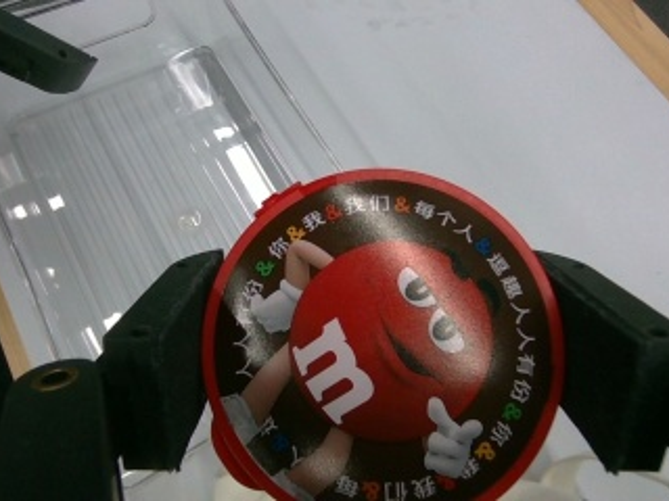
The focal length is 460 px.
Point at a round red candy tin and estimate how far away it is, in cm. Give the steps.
Location: (383, 362)
Endpoints: (205, 335), (559, 335)
Span in pixels = 559 − 205 = 354 px
True span ≈ 5.6 cm
Depth = focal length × true span ÷ span in pixels = 460 × 5.6 ÷ 354 = 7.3 cm
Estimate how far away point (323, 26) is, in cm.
36.3
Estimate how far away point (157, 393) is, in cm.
6.3
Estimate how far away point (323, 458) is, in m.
0.071
